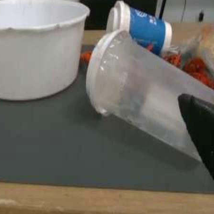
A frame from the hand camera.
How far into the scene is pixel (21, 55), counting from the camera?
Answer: The depth of pixel (21, 55) is 0.30 m.
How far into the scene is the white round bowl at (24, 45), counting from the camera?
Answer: The depth of the white round bowl at (24, 45) is 0.30 m.
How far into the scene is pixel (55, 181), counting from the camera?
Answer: The depth of pixel (55, 181) is 0.23 m.
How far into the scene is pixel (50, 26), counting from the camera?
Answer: The depth of pixel (50, 26) is 0.30 m.
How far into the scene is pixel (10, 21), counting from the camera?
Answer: The depth of pixel (10, 21) is 0.46 m.
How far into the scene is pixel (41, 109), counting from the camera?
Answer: The depth of pixel (41, 109) is 0.33 m.
